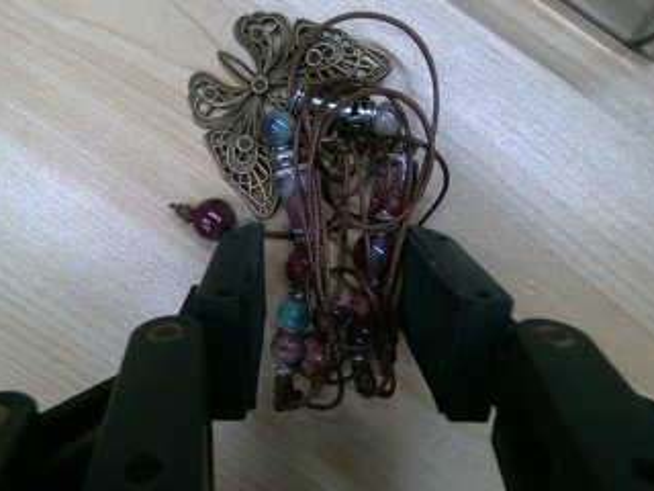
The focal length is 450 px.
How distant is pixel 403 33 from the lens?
4.31 inches

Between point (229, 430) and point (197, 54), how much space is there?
9.6 cm

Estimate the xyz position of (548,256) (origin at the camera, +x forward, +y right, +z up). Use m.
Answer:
(0.115, 0.055, -0.003)

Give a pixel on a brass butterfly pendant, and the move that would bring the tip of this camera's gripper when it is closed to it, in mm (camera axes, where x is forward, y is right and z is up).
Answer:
(258, 93), offset (-5, -18, 44)

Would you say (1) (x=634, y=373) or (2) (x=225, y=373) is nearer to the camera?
(2) (x=225, y=373)

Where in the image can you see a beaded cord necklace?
(334, 254)

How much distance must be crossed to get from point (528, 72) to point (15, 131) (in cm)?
12.8

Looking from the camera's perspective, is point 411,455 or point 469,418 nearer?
point 469,418

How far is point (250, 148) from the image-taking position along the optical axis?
10.8 centimetres

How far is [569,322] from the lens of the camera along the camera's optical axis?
0.383 feet

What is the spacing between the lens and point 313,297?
0.353ft

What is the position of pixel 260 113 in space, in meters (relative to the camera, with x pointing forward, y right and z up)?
(0.108, -0.016, 0.032)

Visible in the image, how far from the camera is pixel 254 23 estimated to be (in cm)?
10.6

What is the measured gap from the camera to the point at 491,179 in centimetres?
11.3

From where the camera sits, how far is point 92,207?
4.23 inches

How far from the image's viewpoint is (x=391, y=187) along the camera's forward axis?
108 millimetres

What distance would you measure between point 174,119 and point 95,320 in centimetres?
5.5

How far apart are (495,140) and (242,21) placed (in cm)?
6.8
